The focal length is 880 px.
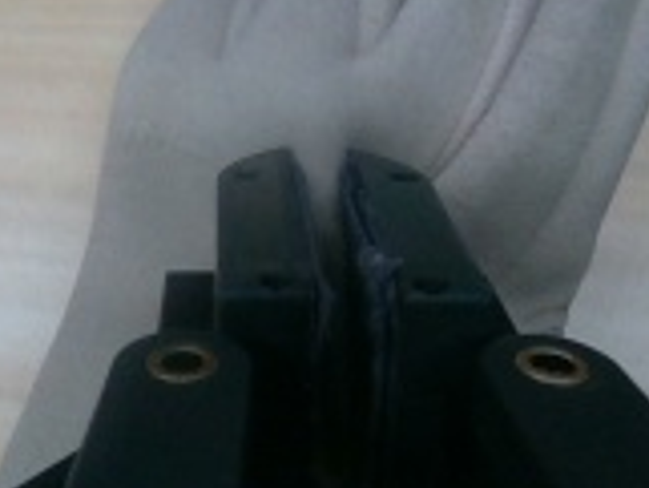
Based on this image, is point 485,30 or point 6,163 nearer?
point 485,30

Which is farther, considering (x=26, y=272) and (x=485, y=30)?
(x=26, y=272)

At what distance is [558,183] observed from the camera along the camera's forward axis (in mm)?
115

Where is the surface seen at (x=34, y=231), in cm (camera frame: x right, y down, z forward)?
(-6.1, -0.3, 17.8)

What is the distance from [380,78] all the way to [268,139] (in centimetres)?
1.6

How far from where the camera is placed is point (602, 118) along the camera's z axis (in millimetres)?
120

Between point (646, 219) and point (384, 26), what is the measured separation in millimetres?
89

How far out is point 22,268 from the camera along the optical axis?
0.175 metres

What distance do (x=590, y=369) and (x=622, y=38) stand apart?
68 mm

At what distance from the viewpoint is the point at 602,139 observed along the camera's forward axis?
0.391 ft

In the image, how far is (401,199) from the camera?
88mm

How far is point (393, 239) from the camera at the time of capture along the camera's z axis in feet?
0.263

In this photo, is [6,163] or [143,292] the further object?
[6,163]

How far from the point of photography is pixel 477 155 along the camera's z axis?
0.362 ft

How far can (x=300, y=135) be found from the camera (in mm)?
103

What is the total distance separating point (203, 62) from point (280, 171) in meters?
0.033

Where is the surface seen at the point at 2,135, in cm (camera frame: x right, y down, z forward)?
(-7.3, -2.4, 19.0)

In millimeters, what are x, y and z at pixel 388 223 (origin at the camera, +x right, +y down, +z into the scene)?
(6, -2, 83)

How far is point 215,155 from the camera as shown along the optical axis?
10.7 centimetres

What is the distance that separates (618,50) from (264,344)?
0.075 m

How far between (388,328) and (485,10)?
59 mm
